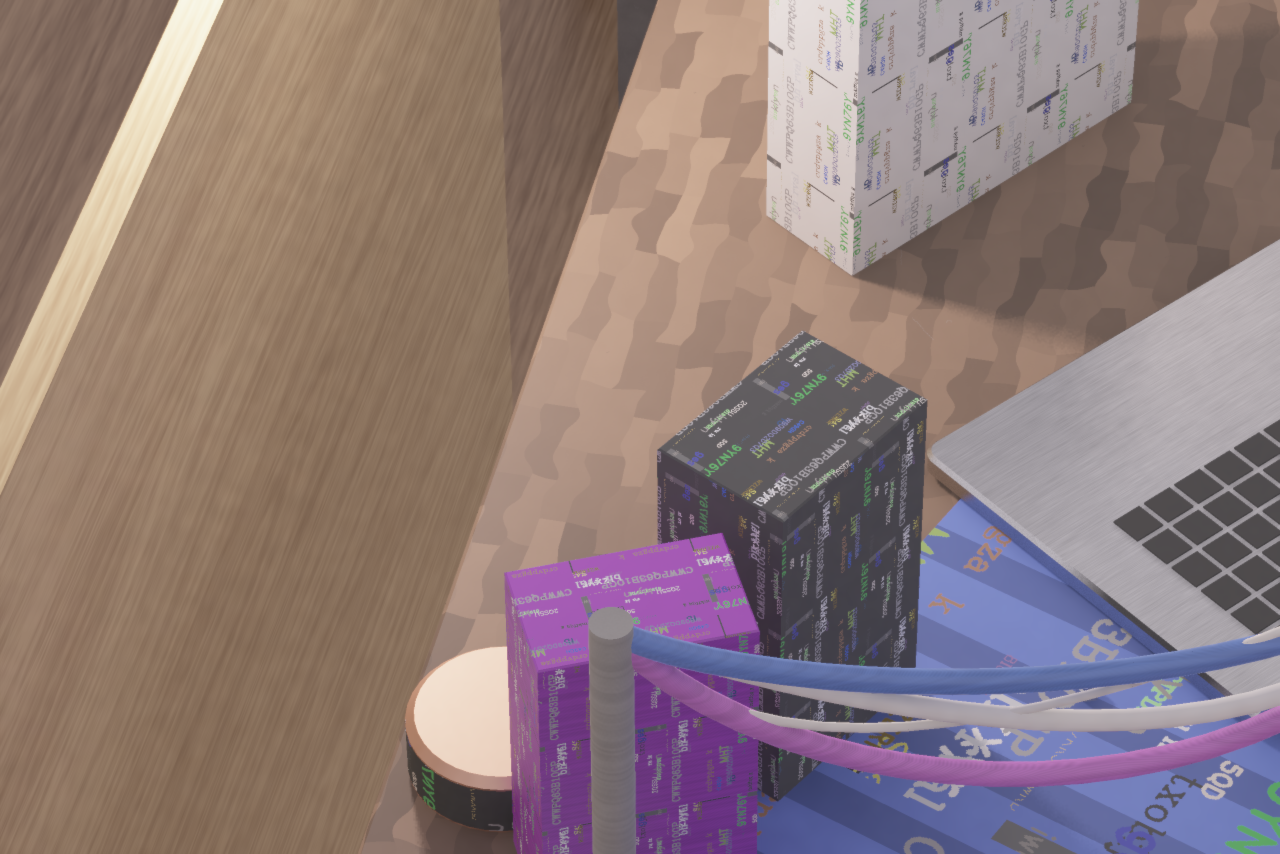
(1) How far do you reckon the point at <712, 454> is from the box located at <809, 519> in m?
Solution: 0.05 m
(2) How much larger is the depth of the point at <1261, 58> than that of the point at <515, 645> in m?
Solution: 0.49 m
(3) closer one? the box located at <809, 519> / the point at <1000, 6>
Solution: the box located at <809, 519>
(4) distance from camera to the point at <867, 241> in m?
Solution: 2.43 m
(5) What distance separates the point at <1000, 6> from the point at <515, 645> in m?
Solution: 0.50 m
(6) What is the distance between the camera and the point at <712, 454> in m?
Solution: 2.10 m
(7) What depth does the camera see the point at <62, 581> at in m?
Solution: 2.21 m
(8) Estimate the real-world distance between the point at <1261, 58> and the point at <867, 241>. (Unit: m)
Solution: 0.26 m
